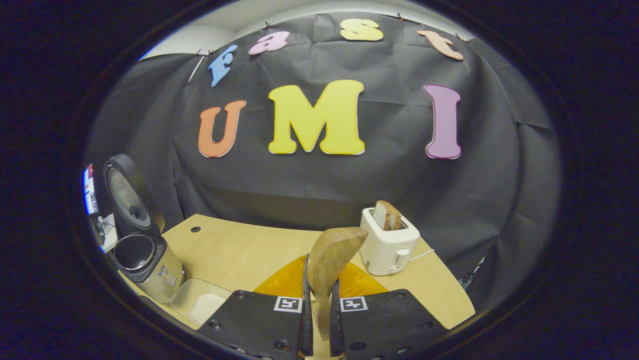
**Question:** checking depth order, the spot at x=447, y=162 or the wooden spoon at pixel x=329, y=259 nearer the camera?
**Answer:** wooden spoon at pixel x=329, y=259

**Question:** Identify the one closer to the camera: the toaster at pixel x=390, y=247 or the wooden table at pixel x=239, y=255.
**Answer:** toaster

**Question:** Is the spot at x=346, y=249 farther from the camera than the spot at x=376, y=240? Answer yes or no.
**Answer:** No

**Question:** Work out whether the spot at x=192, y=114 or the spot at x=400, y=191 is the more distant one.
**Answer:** spot at x=192, y=114

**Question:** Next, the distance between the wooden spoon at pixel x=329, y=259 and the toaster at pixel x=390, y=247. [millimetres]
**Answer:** 323

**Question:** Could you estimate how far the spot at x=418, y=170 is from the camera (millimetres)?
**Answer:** 480

